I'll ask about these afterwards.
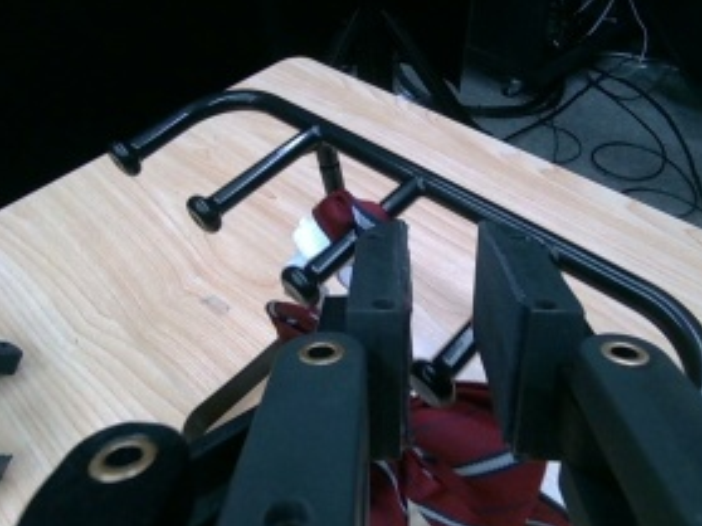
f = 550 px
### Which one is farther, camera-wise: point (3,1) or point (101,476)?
Point (3,1).

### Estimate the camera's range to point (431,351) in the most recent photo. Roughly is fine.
Around 34 centimeters.

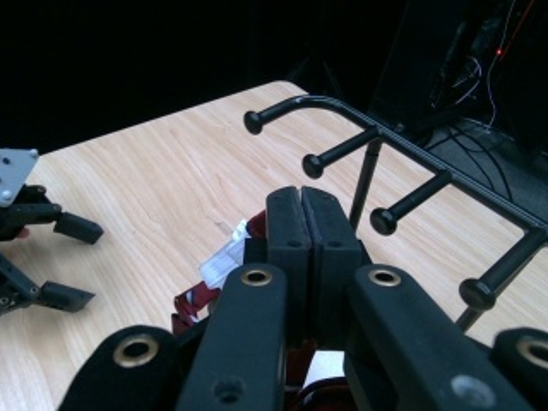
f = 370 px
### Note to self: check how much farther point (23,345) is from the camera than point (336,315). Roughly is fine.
Around 21 centimeters.

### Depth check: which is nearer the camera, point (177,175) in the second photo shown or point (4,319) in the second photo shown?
Point (4,319) in the second photo shown.

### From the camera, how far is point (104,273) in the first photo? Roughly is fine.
Around 42 centimeters.

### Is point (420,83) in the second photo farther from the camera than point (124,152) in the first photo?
Yes.

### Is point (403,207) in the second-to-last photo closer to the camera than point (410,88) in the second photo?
Yes.

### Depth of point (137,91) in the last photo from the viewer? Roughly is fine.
Around 111 centimeters.

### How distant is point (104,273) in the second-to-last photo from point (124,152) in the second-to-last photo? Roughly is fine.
Around 26 centimeters.

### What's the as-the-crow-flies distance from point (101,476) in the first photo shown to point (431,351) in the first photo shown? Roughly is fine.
Around 29 centimeters.

